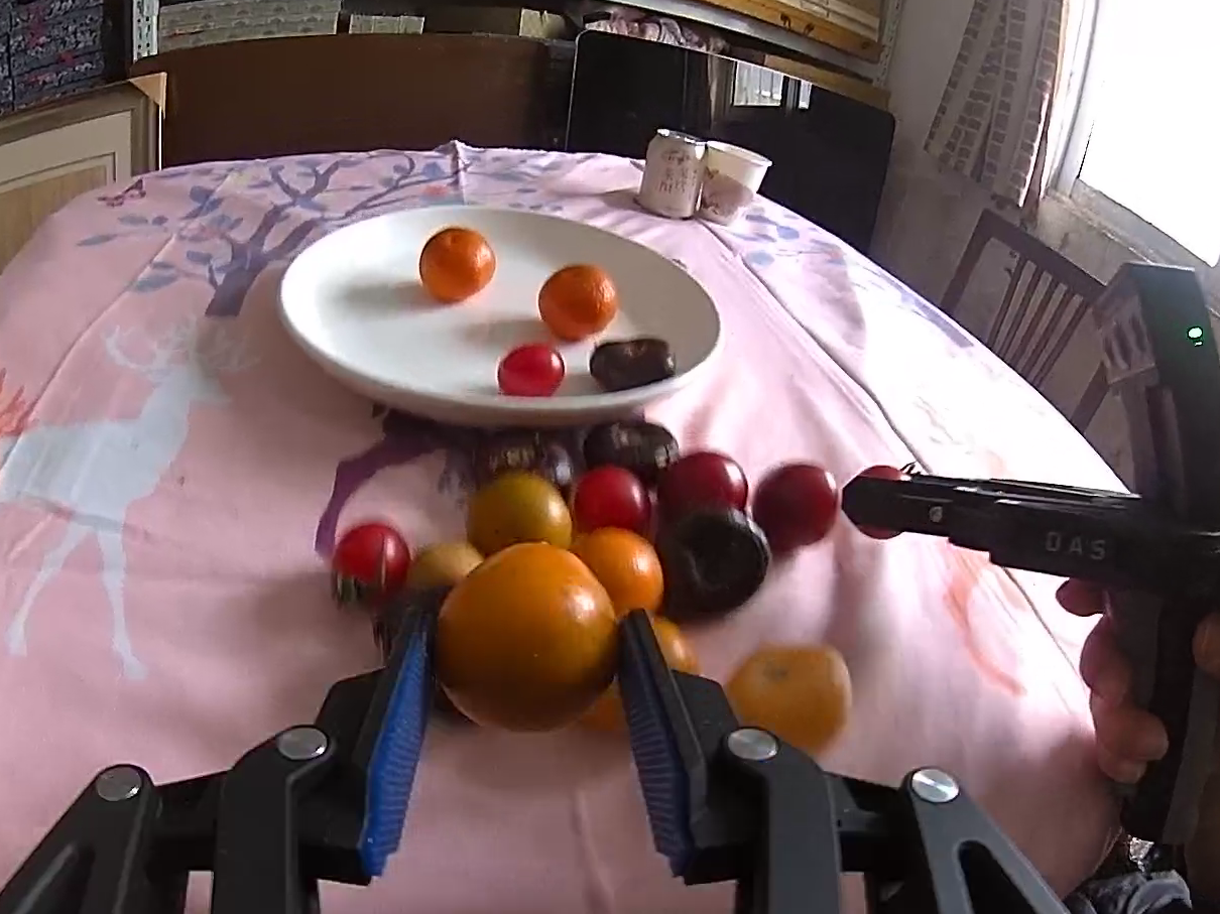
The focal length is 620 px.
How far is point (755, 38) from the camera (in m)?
1.25
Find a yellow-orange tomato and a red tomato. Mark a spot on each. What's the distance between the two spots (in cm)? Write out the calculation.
Yellow-orange tomato: pixel (527, 637), depth ≈ 10.4 cm
Red tomato: pixel (530, 369), depth ≈ 29.0 cm
Offset across the image ≈ 7.8 cm
Depth offset = 29.0 - 10.4 = 18.6 cm
Distance = √(offset across the image² + depth offset²) = √(7.8² + 18.6²) = 20.2 cm
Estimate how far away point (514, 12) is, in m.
1.11
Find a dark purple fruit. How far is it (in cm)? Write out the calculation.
Pixel: (631, 364)
Edges: (589, 369), (675, 359)
Apparent span = √((675 - 589)² + (369 - 359)²) = 87 px
True span ≈ 4.4 cm
Distance = focal length × true span / apparent span = 620 × 4.4 / 87 = 31.4 cm
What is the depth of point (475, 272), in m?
0.36
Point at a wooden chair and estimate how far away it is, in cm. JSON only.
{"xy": [1027, 306], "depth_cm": 76.3}
